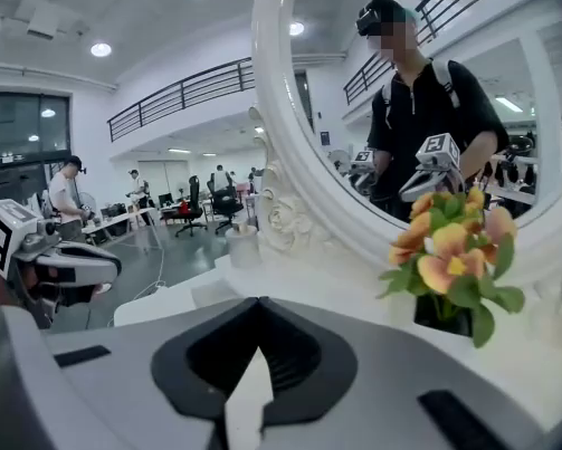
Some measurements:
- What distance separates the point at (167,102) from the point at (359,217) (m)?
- About 4.93 m.
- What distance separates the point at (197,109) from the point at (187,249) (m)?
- About 3.10 m.
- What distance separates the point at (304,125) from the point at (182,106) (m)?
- About 4.41 m.
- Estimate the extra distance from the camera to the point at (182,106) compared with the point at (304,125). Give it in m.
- About 2.75 m.
